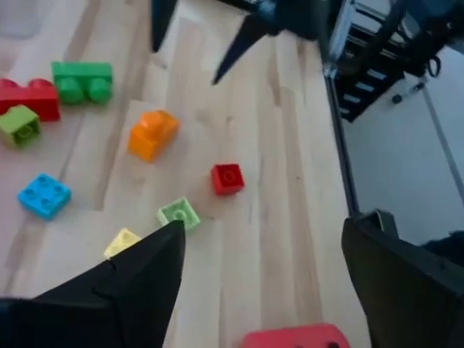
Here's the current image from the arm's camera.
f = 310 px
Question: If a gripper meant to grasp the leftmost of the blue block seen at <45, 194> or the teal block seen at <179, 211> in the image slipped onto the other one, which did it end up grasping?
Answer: the teal block

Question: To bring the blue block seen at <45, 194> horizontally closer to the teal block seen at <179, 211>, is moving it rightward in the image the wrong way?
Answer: no

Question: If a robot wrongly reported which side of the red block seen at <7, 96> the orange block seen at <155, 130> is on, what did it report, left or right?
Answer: left

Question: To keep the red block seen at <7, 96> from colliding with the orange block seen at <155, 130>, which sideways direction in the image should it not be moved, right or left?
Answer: right

